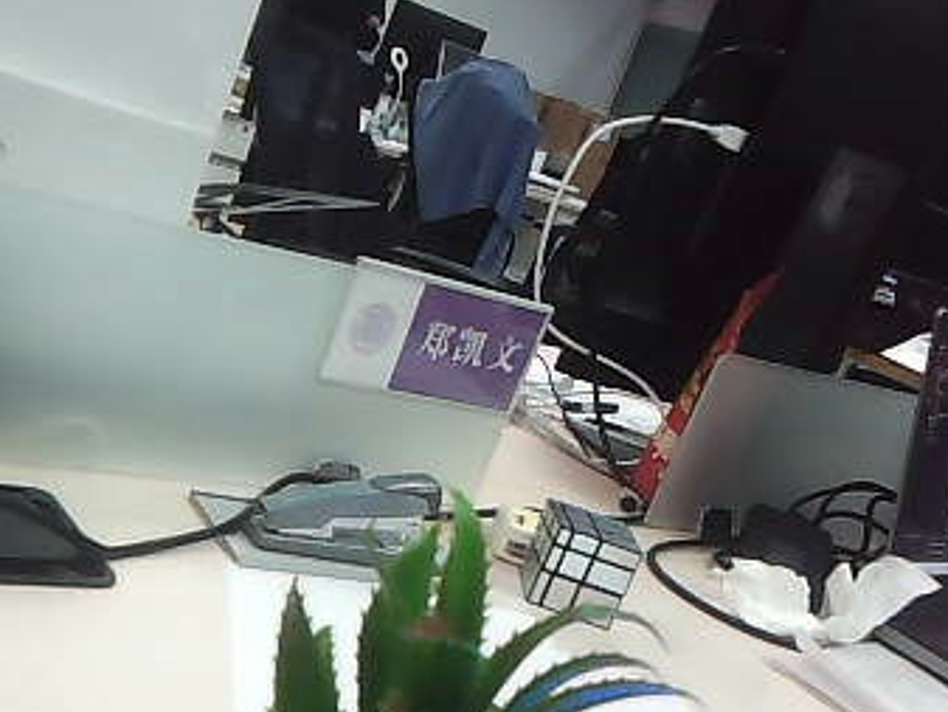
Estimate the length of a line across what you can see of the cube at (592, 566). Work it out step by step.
Actual size: about 6.2 cm
Edge pixels: (534, 547), (627, 578)
Apparent size = sqrt((627 - 534)^2 + (578 - 547)^2) = 98 px
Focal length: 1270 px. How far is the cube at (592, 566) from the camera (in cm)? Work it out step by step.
Depth = focal length * actual size / apparent size = 1270 * 6.2 / 98 = 80.3 cm
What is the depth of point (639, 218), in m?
1.24
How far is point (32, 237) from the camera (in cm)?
73.0
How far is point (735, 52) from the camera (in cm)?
119.7
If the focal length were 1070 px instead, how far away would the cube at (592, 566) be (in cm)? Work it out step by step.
Depth = focal length * actual size / apparent size = 1070 * 6.2 / 98 = 67.7 cm
